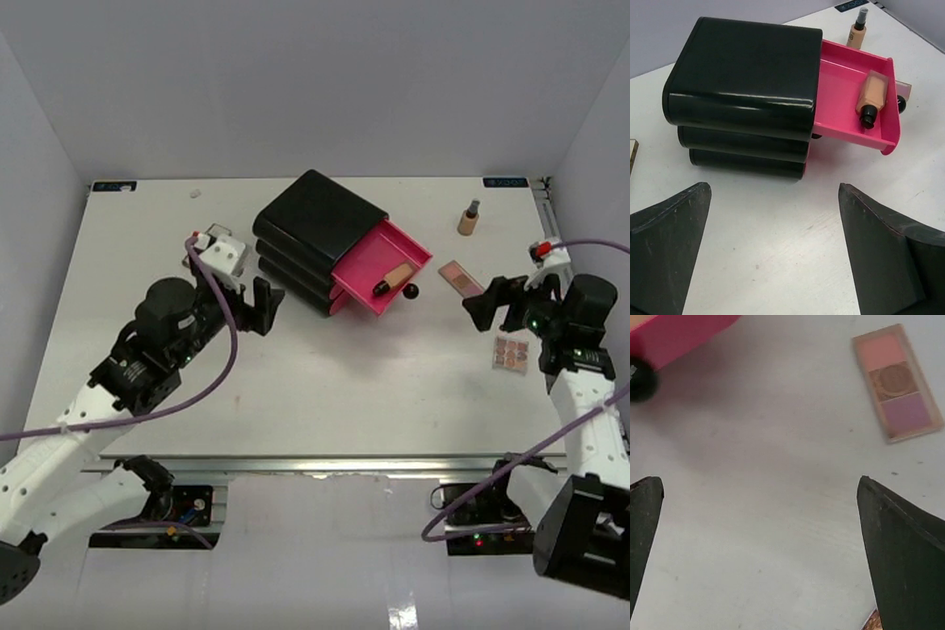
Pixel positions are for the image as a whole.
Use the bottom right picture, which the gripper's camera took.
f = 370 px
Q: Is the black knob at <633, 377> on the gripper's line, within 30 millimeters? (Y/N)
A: N
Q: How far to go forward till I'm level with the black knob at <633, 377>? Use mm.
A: 86 millimeters
